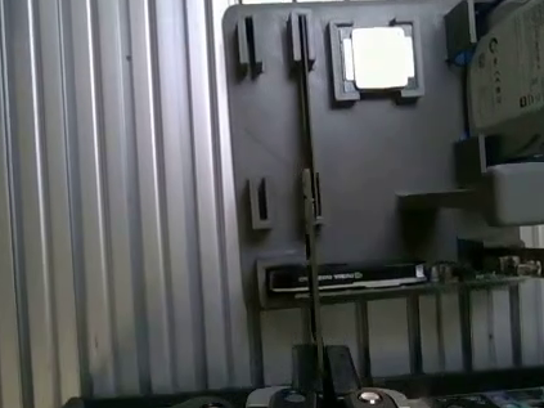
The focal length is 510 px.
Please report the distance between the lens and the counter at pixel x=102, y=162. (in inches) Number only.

14.0

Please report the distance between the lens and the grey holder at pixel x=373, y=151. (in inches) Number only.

14.3

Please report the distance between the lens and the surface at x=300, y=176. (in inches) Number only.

14.1

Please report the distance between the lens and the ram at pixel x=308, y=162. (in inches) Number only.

14.1

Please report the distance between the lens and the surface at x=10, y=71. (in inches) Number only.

13.9

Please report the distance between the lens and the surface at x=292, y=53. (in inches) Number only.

13.5

